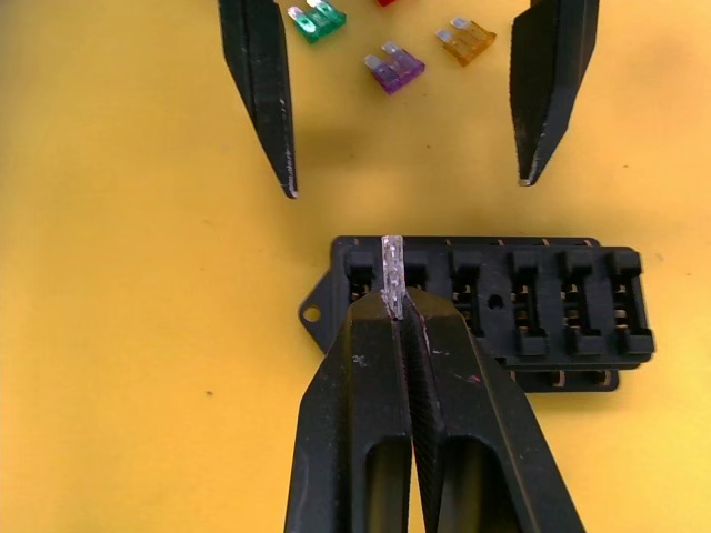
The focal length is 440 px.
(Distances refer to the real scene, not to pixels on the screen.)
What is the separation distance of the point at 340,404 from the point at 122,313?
109 millimetres

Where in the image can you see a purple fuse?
(394, 69)

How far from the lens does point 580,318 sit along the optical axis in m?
0.12

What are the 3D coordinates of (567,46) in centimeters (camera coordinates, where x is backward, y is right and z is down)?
(-11.3, 5.6, -5.8)

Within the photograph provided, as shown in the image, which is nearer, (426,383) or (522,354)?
(426,383)

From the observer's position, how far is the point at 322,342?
0.14 metres

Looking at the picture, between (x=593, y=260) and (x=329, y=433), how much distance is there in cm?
10.1

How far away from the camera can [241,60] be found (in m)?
0.11

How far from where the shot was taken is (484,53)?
17.7cm

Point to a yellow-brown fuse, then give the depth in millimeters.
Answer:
[466,39], 174 millimeters

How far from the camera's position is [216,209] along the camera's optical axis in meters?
0.15

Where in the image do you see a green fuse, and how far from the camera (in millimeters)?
[318, 19], 173 millimeters

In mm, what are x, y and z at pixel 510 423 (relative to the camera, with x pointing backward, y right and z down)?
(-62, 22, 22)

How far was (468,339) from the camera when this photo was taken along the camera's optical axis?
0.07 m

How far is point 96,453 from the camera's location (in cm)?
13.3

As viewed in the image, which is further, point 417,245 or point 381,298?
point 417,245

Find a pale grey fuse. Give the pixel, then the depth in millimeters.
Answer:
(392, 270), 104 millimeters

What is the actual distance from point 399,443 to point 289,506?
16mm

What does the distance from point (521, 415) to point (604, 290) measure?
8.0cm

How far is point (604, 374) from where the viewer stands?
12.9cm

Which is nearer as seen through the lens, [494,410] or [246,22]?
[494,410]
